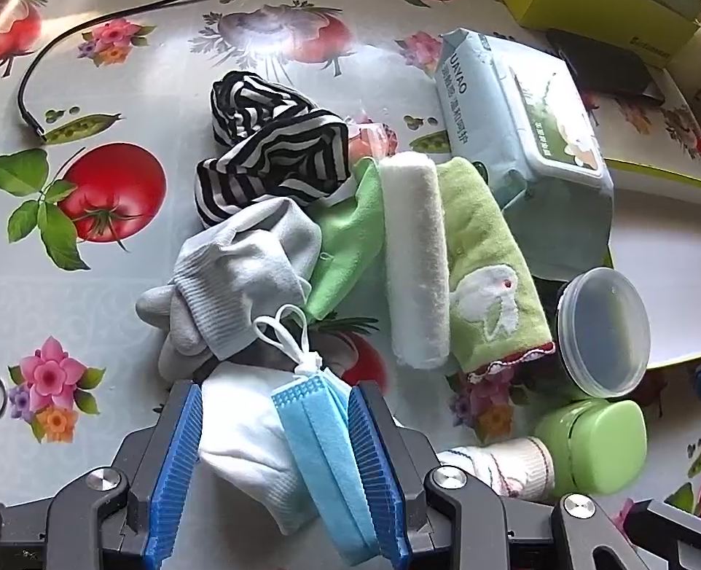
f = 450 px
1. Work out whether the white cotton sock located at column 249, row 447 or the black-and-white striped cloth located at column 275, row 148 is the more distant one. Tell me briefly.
The black-and-white striped cloth is further away.
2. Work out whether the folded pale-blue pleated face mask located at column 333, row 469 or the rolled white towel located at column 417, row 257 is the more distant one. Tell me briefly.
The rolled white towel is further away.
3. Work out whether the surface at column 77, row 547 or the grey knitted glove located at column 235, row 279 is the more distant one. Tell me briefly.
The grey knitted glove located at column 235, row 279 is further away.
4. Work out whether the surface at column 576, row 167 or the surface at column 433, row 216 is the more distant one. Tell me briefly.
The surface at column 576, row 167 is further away.
